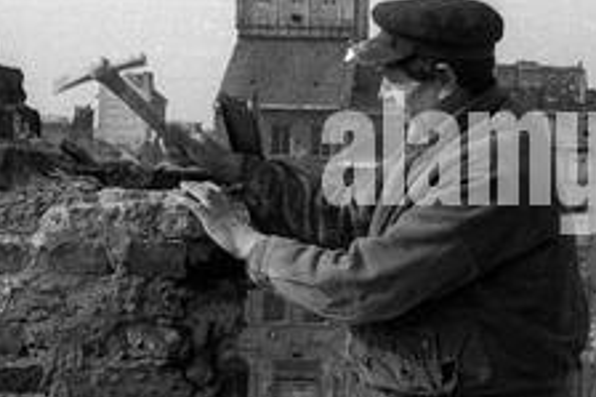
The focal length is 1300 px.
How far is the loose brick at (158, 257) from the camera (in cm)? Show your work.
Endpoints: (124, 251), (187, 258)
Real size ≈ 19.7 cm
Apparent size = √((187 − 124)² + (258 − 251)²) = 63 px
Distance = focal length × real size / apparent size = 1300 × 19.7 / 63 = 406.5 cm
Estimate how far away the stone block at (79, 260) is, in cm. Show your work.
Endpoints: (36, 257), (110, 260)
Real size ≈ 23.0 cm
Apparent size = √((110 − 36)² + (260 − 257)²) = 74 px
Distance = focal length × real size / apparent size = 1300 × 23.0 / 74 = 404.1 cm
